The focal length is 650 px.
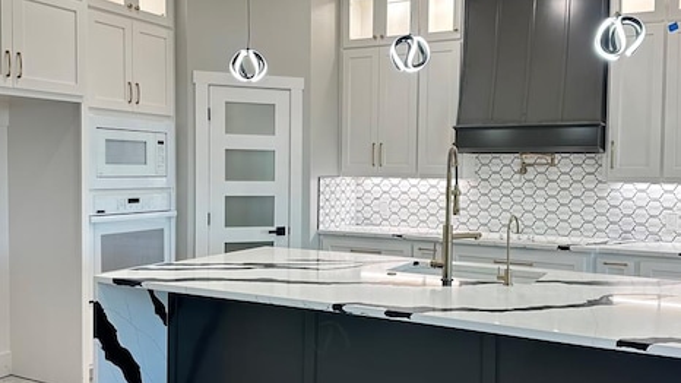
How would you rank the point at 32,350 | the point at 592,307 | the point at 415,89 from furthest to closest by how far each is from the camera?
the point at 415,89 → the point at 32,350 → the point at 592,307

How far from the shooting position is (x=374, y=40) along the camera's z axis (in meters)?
5.42

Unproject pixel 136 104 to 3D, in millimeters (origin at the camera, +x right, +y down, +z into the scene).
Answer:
(-1429, -610, 4653)

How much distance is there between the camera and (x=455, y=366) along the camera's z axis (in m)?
2.55

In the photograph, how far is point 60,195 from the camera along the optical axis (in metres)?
4.26

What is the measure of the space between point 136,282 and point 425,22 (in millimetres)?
3323

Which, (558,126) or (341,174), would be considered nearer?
(558,126)

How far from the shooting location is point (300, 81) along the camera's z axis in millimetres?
5203

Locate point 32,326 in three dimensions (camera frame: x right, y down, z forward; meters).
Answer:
(-2.07, 0.91, 4.46)

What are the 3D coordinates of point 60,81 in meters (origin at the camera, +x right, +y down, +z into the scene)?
(-1.69, -0.67, 4.03)

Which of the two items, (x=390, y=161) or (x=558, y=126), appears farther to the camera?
(x=390, y=161)

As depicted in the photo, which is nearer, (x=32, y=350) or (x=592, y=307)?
(x=592, y=307)

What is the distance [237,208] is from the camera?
5130mm

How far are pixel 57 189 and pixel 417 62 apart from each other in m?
2.44

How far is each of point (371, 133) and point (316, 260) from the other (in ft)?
7.20

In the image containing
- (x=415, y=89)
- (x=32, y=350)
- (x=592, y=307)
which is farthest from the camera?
(x=415, y=89)

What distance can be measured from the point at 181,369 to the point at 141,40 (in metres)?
2.49

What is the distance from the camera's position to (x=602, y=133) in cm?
445

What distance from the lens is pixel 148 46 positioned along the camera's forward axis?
15.6 ft

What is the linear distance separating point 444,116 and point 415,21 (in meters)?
0.82

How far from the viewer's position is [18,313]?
4535 millimetres

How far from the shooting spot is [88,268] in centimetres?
423

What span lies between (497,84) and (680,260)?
5.83 ft
